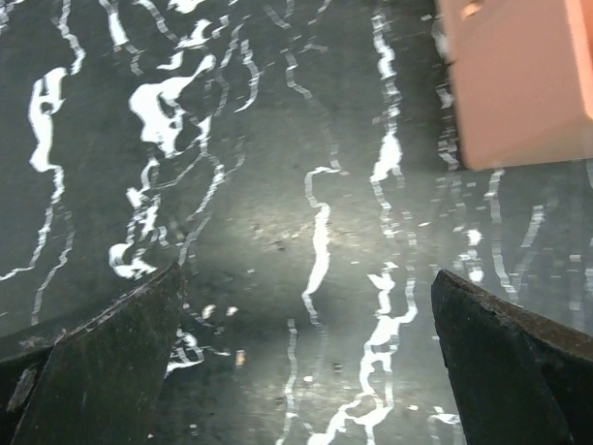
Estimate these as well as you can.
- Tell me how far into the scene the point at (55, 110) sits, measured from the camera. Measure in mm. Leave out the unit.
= 210
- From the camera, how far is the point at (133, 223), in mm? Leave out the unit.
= 210
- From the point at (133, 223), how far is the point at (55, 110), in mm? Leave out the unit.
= 67
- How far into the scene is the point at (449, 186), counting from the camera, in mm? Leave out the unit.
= 240
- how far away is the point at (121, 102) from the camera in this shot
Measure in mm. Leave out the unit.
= 215
